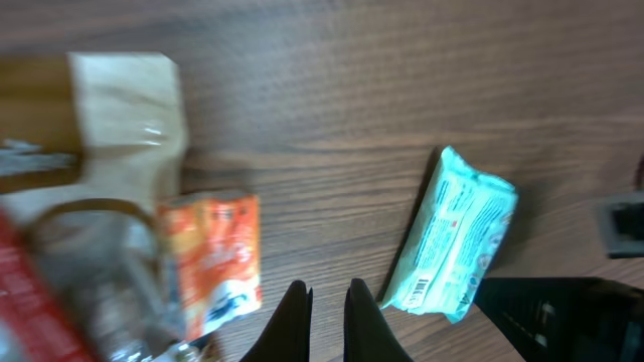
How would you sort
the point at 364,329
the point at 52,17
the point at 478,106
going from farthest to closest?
the point at 478,106
the point at 52,17
the point at 364,329

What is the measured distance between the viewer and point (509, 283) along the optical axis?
239 mm

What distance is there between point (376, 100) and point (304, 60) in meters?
0.055

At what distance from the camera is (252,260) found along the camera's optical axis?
0.192 m

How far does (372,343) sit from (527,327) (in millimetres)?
217

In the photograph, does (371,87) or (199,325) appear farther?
(371,87)

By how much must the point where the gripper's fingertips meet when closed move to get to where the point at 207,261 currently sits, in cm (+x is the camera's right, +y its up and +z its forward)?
(-6.1, -0.9, 7.9)

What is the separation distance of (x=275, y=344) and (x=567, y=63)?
1.053 ft

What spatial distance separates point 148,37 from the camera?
16.8 cm

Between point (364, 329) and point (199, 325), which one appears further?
point (199, 325)

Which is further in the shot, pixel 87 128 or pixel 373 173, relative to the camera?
pixel 373 173

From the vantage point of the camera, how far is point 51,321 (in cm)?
14.8

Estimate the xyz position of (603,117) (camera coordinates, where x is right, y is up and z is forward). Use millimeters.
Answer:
(256, 59, 296)

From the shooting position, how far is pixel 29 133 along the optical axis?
147 mm

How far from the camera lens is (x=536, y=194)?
0.954 ft

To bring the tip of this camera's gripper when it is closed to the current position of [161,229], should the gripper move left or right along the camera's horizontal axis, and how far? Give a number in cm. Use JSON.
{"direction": "left", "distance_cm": 8.1}

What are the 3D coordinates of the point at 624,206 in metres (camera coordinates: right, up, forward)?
(0.183, -0.015, 0.196)

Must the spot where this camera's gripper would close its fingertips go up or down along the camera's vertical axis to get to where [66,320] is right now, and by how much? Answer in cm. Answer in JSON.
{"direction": "down", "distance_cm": 3.1}

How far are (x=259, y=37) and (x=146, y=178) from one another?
0.099 metres

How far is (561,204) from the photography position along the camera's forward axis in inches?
12.02

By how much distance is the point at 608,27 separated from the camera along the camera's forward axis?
273 millimetres

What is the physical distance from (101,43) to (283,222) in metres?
0.140

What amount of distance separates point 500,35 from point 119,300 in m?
0.300

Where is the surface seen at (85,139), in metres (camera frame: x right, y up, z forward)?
(-0.113, 0.020, 0.154)

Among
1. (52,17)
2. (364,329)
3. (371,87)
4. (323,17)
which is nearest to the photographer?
(364,329)

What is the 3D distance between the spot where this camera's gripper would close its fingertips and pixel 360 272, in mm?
158

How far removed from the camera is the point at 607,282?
0.219m
